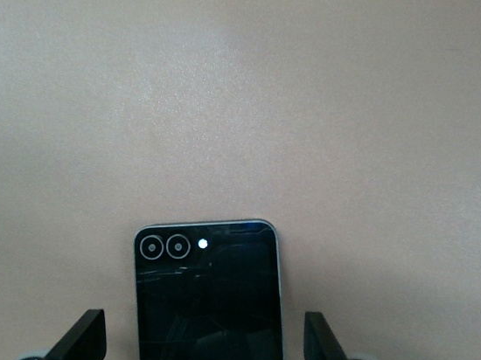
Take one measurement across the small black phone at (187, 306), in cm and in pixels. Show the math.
True span ≈ 7.1 cm
Edge pixels: (137, 309), (280, 303)
Span in the image = √((280 − 137)² + (309 − 303)²) = 143 px
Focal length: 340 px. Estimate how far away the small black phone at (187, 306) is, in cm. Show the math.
Depth = focal length × true span ÷ span in the image = 340 × 7.1 ÷ 143 = 16.9 cm
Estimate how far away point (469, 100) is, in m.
0.173
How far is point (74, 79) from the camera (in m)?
0.187
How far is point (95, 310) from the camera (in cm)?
14.4
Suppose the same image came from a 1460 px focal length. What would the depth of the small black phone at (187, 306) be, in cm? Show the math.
Depth = focal length × true span ÷ span in the image = 1460 × 7.1 ÷ 143 = 72.5 cm
